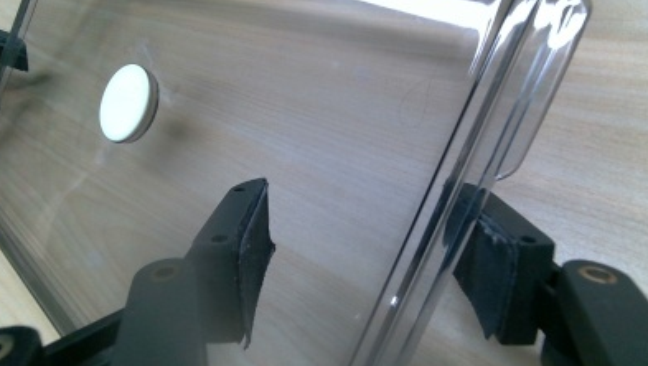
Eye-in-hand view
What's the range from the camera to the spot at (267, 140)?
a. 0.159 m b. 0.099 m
a. 0.159 m
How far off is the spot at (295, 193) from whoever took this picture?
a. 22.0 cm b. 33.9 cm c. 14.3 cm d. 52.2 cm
c. 14.3 cm
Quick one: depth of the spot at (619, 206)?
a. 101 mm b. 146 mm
a. 101 mm
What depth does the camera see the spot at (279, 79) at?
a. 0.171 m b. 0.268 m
a. 0.171 m
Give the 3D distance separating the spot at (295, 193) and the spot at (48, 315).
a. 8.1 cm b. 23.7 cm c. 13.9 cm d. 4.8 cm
c. 13.9 cm
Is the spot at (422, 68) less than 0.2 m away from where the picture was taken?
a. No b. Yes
b. Yes
